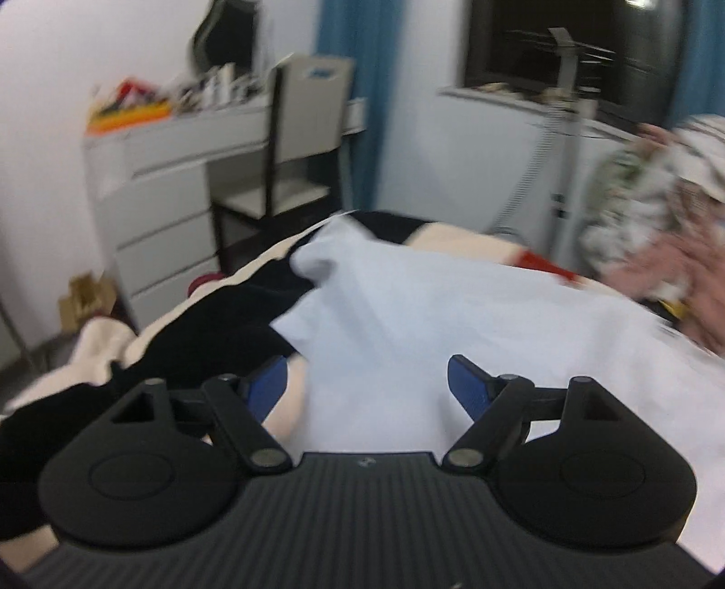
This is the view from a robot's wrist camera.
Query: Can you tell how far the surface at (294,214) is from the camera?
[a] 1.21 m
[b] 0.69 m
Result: [a] 1.21 m
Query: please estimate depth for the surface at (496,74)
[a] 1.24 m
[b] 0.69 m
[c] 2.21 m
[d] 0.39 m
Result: [a] 1.24 m
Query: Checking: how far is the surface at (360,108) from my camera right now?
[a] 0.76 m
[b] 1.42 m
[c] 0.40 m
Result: [b] 1.42 m
